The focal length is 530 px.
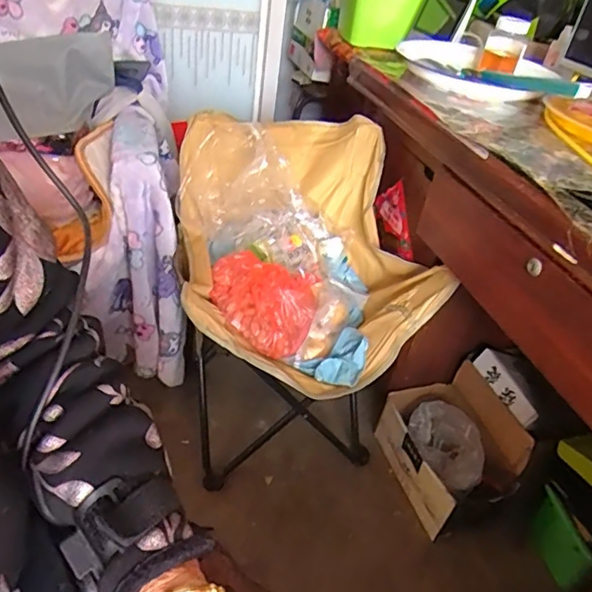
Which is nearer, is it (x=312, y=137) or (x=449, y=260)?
(x=449, y=260)

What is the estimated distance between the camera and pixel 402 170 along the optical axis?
1090 mm

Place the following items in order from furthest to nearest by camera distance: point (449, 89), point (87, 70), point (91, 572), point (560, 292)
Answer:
1. point (449, 89)
2. point (87, 70)
3. point (560, 292)
4. point (91, 572)

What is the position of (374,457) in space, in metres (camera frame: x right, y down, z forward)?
(0.182, 0.373, 1.214)

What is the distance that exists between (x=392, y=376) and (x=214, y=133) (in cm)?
66.4

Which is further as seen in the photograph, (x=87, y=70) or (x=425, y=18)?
(x=425, y=18)

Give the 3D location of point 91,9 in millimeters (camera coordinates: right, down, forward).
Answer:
(-494, -691, 1270)

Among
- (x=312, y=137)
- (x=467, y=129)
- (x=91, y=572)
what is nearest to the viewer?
(x=91, y=572)

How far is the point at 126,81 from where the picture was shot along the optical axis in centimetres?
119.1

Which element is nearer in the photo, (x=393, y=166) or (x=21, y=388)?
(x=21, y=388)

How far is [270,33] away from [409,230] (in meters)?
0.80

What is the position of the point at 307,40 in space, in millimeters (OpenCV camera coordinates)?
(43, -916, 1890)

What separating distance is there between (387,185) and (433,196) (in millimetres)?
268

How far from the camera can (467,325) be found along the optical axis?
1172 mm

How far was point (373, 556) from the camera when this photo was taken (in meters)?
1.06

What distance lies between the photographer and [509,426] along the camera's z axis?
1079 millimetres

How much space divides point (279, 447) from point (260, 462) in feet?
0.19

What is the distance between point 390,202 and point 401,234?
81mm

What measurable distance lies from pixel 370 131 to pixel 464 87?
19.4cm

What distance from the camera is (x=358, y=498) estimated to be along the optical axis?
1.14 meters

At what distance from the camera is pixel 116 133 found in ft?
3.42

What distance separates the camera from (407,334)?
3.097ft

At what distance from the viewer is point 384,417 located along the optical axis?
3.966 ft
